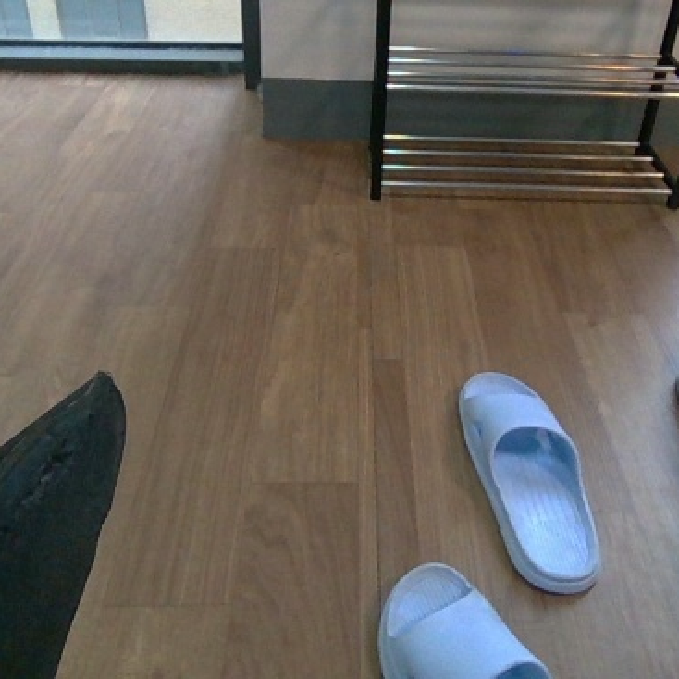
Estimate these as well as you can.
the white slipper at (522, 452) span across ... 0.10 m.
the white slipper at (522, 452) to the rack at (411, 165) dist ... 0.63 m.
